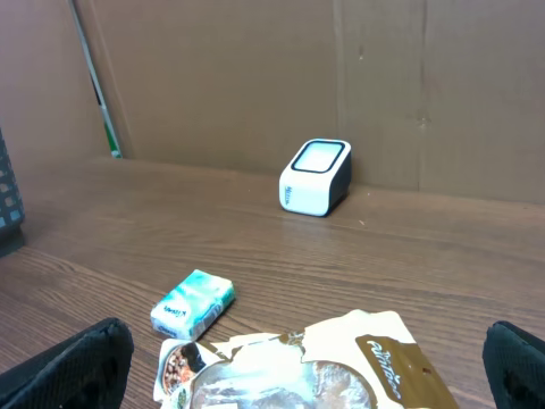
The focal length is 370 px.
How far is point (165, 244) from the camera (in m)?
0.536
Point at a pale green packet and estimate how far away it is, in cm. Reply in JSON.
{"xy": [191, 307], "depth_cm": 35.9}
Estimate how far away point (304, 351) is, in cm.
29.5
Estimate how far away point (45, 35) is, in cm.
90.4
